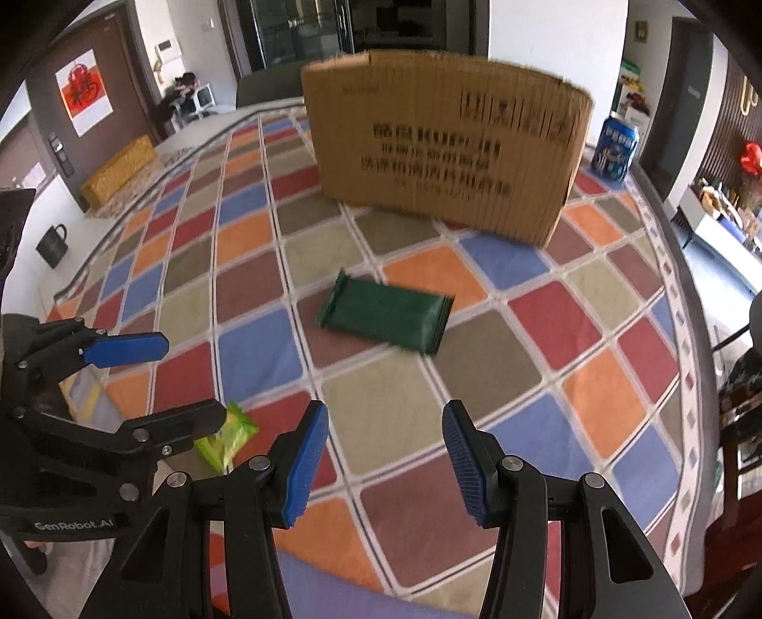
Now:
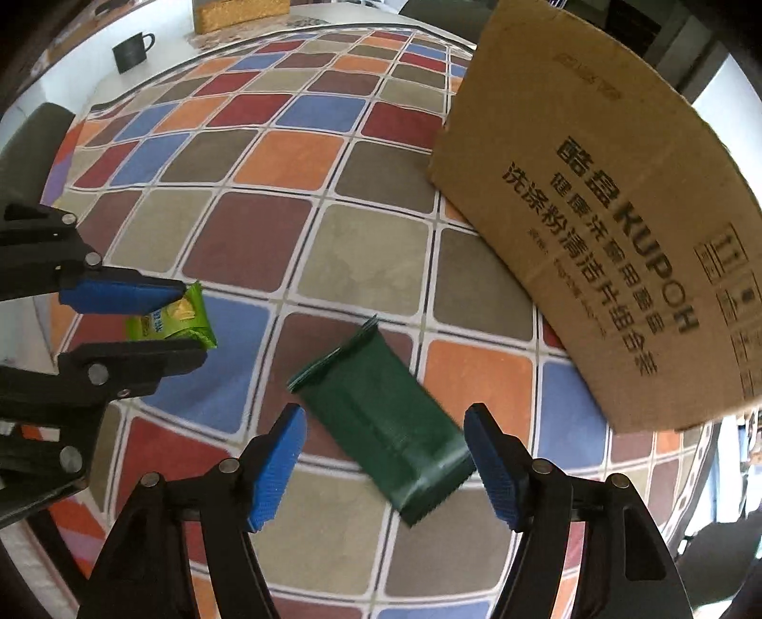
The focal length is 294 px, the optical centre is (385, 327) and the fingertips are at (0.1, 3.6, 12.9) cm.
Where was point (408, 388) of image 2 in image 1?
[383, 290]
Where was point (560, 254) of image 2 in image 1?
[415, 180]
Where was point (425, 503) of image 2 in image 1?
[435, 337]
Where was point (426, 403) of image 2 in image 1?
[398, 291]
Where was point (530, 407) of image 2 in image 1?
[466, 268]
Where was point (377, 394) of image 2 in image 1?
[367, 300]
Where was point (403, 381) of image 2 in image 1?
[378, 289]
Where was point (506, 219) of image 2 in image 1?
[379, 186]
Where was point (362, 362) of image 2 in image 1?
[350, 292]
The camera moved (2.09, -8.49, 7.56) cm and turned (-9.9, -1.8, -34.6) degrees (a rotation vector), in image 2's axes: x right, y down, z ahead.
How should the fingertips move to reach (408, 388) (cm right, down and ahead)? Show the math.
Match in image 1: (383, 290)
Lens distortion: small
Corrected for the turn = (383, 290) rotated by (9.9, 1.8, 34.6) degrees = (429, 248)
Parallax in y = 248 - 388 = -140 px
Pixels from centre = 248 - 327 = -79 px
Depth = (focal length · move down - pixels from centre · move ahead) / parallax = (294 · (-8.49) - (-79) · 7.56) / (-140) = (-2496.06 - (-597.24)) / (-140) = -1898.82 / (-140) = 13.6 cm
Right of the camera = (x - centre x) · depth / focal length = (408 - 385) · 13.6 / 294 = 1.1 cm
Down from the camera = (y - centre y) · depth / focal length = (388 - 327) · 13.6 / 294 = 2.8 cm
Offset = (right, down, depth) - fingertips = (1.1, 2.8, 13.6) - (0.1, 3.6, 12.9) = (1.0, -0.8, 0.7) cm
Would closing now pinch that exact spot? maybe
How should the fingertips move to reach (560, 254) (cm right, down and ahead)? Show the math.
Match in image 1: (415, 180)
Lens distortion: too large to triangulate
Estimated depth ≈ 12.8 cm
Right of the camera ≈ 9.0 cm
Down from the camera ≈ -3.7 cm
Offset = (right, down, depth) - fingertips = (9.0, -3.7, 12.8) - (0.1, 3.6, 12.9) = (8.9, -7.3, -0.1) cm
Would closing now pinch that exact spot? no
